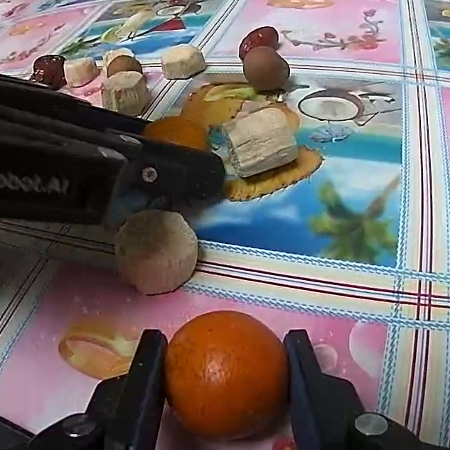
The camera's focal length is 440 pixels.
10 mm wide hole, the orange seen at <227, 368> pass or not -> no
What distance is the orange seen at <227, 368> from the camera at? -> 98 mm
